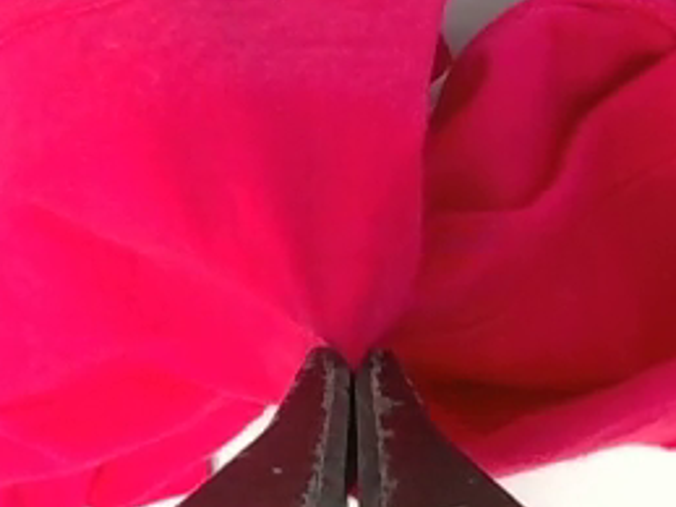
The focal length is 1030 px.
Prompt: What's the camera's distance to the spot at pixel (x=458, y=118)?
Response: 216mm

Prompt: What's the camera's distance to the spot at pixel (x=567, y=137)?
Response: 214mm

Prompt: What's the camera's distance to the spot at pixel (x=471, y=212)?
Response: 214mm

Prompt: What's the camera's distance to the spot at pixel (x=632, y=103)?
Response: 210mm

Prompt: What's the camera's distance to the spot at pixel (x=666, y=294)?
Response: 217mm

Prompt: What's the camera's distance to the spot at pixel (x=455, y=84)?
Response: 217mm

